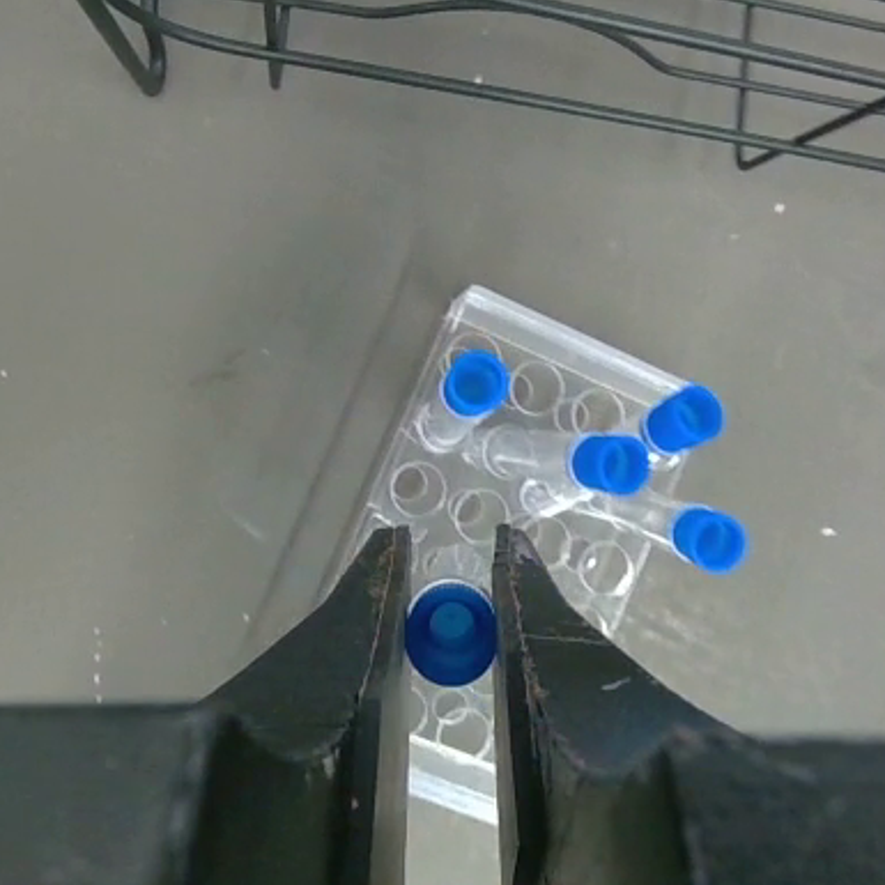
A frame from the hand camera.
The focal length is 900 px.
In this photo, the way the test tube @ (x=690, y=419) must go, left or right, to reach the blue cap @ (x=449, y=621) is left.
Vertical direction of the blue cap @ (x=449, y=621) from the test tube in the frame: down
the depth move for the blue cap @ (x=449, y=621) to reach the test tube, relative to the camera, is farther
